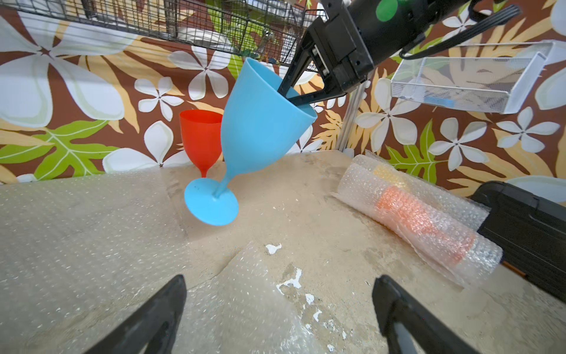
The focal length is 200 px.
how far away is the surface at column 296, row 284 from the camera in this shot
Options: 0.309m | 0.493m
0.309m
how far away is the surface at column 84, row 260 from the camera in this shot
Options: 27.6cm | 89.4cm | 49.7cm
27.6cm
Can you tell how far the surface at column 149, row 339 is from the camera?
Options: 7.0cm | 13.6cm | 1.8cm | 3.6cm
7.0cm
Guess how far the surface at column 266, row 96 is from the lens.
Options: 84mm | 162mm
162mm
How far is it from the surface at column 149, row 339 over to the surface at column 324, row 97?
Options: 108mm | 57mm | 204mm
204mm
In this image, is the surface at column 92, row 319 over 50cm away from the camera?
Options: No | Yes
No
